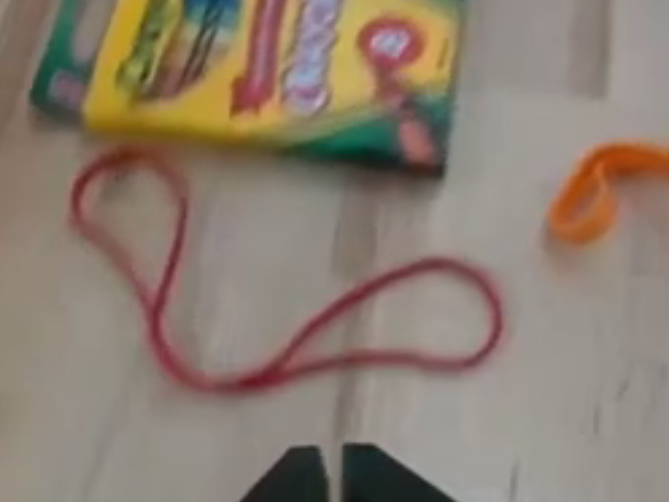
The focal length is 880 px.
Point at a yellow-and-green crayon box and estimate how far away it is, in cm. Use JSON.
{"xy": [281, 31], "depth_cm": 24.1}
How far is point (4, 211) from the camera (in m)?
0.24
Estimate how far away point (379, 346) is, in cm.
21.8
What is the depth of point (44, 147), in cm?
24.4
